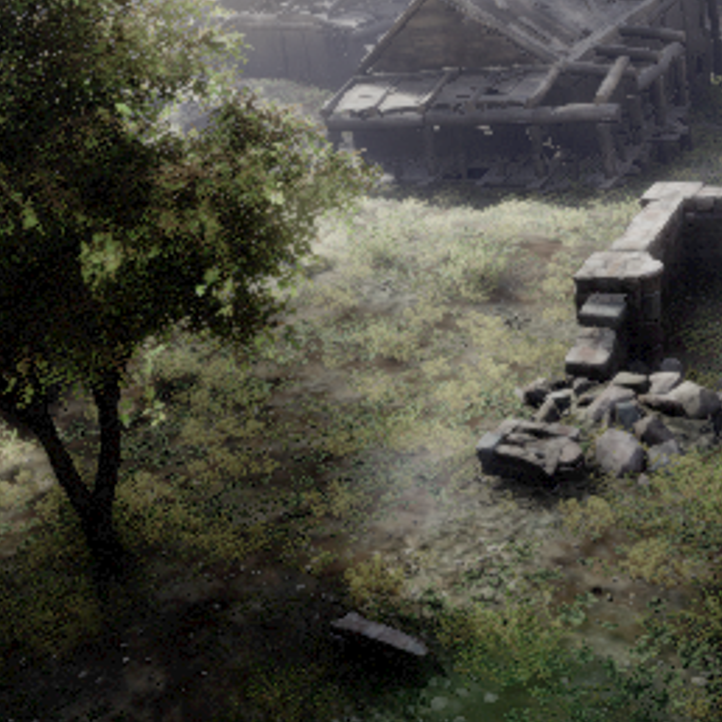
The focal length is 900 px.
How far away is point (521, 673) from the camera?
37.2ft

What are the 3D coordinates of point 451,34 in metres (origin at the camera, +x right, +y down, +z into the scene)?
(3.32, -11.95, 32.25)

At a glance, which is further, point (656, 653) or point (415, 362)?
point (415, 362)

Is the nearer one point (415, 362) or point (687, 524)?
point (687, 524)

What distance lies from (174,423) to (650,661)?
1035cm

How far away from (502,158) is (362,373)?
14.5 metres

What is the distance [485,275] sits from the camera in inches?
917

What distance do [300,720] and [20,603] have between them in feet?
17.2

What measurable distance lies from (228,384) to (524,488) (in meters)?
7.12

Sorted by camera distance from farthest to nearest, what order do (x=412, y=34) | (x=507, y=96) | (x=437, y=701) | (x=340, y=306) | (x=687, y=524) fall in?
(x=412, y=34) > (x=507, y=96) > (x=340, y=306) > (x=687, y=524) > (x=437, y=701)

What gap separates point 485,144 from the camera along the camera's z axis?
110 ft

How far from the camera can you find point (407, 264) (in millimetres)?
23795

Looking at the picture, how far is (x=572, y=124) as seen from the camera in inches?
1225

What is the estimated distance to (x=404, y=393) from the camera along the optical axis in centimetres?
1873

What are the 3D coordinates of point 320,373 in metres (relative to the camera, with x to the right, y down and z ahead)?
(-0.89, 0.24, 19.74)

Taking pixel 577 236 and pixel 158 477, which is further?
pixel 577 236

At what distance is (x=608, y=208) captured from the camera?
26893mm

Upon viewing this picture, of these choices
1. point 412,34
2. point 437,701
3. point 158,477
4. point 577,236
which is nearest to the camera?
point 437,701

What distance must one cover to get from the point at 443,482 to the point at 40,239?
8.29 m

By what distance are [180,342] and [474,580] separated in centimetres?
1022

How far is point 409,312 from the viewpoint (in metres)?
21.7

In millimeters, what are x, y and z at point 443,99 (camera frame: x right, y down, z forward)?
(2963, -9447, 31819)

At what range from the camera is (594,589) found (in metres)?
12.8
